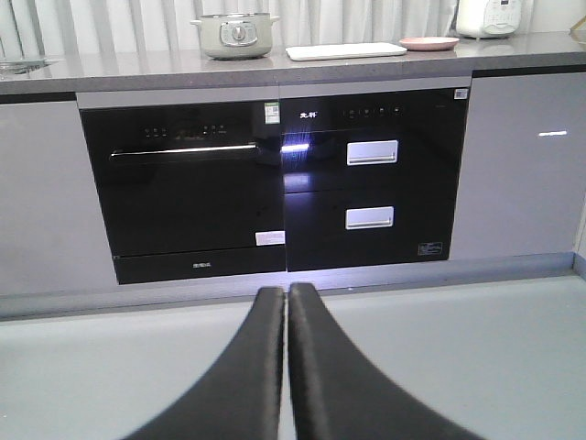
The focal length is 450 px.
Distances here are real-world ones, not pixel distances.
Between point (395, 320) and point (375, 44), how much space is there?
3.130 feet

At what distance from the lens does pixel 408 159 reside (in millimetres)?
1475

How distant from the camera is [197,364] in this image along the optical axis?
136.9 centimetres

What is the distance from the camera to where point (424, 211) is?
1.56 metres

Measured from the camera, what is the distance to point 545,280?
1690 millimetres

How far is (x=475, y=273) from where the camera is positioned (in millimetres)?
1697

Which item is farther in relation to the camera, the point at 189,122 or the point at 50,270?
the point at 50,270

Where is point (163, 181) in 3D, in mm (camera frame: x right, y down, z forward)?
(-370, -61, 1429)

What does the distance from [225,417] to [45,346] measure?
1736 mm

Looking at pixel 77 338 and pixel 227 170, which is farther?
pixel 77 338

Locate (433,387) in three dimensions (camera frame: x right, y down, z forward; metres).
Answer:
(0.417, 0.512, 1.250)

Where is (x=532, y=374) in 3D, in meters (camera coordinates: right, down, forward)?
(0.704, 0.488, 1.279)

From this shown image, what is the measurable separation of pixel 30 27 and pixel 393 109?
143.9 centimetres

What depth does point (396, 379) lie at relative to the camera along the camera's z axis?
128.1 cm

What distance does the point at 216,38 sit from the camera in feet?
4.79

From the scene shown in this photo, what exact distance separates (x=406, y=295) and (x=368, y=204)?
0.38m

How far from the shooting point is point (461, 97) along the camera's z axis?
1401mm

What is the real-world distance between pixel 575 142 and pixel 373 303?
85.3 centimetres

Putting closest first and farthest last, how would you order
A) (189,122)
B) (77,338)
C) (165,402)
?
(165,402) → (189,122) → (77,338)

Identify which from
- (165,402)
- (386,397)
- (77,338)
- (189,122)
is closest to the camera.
(386,397)

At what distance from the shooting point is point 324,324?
95mm

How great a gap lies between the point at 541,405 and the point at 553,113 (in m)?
0.87
